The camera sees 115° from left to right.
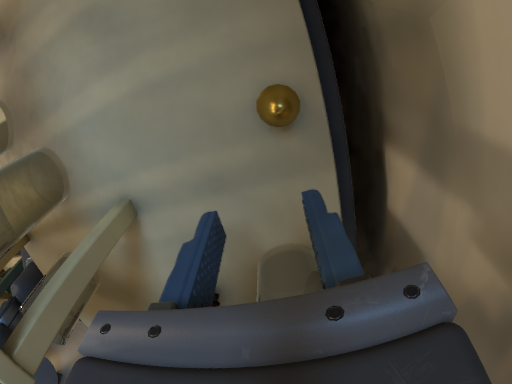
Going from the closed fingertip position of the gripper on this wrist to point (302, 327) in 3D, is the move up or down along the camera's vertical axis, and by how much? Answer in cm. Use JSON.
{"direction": "down", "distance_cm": 1.9}

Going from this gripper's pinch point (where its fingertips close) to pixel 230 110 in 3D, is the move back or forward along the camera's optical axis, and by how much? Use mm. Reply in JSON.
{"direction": "forward", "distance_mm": 68}

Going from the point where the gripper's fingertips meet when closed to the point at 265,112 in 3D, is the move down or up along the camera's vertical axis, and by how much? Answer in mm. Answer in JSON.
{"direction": "up", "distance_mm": 78}

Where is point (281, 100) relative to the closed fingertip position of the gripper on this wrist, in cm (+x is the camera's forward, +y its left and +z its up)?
(3.7, -1.6, 8.5)

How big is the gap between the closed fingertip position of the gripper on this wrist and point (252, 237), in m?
0.135

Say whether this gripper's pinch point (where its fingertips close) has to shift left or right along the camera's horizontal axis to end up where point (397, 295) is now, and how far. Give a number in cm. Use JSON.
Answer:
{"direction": "right", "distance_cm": 3.2}

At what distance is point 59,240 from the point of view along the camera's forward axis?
30.4cm

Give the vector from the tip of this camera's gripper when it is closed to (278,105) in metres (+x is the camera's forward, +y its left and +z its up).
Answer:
(0.036, -0.014, 0.081)

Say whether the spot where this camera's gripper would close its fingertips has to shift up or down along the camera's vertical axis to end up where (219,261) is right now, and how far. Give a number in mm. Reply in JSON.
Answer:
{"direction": "down", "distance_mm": 24}

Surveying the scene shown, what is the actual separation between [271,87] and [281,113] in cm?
4.1

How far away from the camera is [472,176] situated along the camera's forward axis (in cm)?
12.1

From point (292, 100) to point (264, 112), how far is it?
0.99 inches

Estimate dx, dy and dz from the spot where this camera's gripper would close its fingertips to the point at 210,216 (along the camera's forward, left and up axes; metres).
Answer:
(-0.007, 0.030, 0.000)

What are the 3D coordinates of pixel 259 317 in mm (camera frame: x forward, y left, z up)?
(61, -1, -33)

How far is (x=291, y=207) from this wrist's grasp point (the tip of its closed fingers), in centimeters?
11.6

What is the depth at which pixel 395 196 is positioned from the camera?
0.266 meters

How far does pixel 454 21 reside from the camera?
9.1 centimetres

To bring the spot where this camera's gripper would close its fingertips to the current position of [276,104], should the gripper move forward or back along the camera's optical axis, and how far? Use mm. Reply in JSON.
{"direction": "forward", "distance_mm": 36}

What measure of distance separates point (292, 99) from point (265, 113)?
0.025 meters

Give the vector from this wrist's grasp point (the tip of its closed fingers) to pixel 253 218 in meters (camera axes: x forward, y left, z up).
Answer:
(0.118, 0.006, -0.014)
